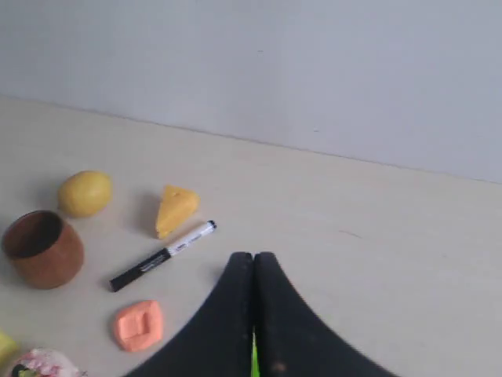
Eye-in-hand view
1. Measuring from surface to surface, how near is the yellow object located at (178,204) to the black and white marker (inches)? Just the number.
0.8
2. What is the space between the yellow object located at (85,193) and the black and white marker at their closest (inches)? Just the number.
4.1
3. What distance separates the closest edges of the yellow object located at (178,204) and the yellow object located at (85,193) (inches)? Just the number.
3.0
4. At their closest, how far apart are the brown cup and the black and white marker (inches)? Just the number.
1.6
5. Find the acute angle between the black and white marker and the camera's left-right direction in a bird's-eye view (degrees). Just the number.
38
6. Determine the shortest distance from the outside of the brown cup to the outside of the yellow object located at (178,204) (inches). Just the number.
3.4
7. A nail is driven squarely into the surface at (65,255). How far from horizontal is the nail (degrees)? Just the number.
6
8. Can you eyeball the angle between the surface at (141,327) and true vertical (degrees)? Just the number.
83
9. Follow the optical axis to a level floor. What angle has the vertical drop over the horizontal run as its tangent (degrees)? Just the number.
50
